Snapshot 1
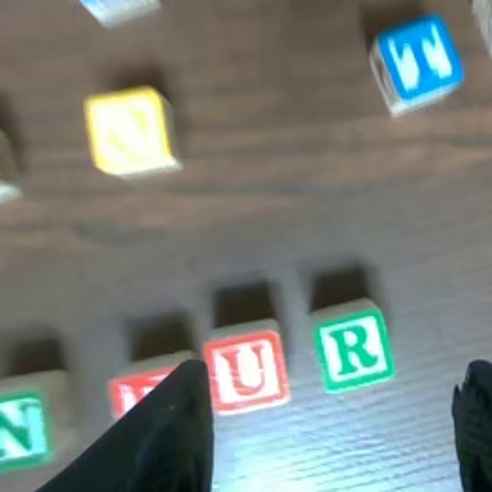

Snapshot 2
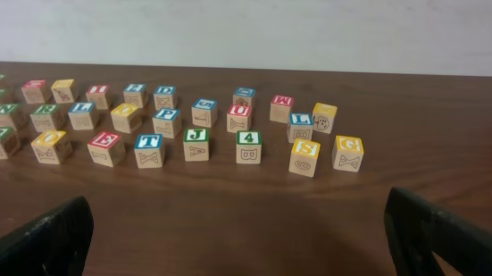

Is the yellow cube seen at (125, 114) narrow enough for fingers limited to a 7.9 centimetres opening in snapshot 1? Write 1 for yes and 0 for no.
1
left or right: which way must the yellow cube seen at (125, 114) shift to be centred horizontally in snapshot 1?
Right
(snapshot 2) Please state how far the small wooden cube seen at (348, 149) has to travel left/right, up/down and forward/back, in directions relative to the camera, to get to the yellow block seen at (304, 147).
Left: 5.1 centimetres, up: 0.2 centimetres, forward: 0.3 centimetres
